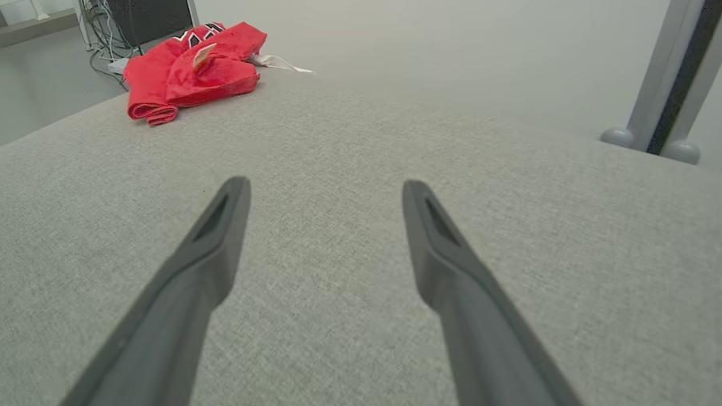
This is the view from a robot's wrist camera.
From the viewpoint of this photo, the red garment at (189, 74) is 408 millimetres away.
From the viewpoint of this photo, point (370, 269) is 216 millimetres away.
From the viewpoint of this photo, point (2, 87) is 1845 millimetres away.
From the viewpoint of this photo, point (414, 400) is 165 millimetres away.
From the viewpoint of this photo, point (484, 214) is 249 millimetres away.
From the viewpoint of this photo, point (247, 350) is 184 millimetres away.
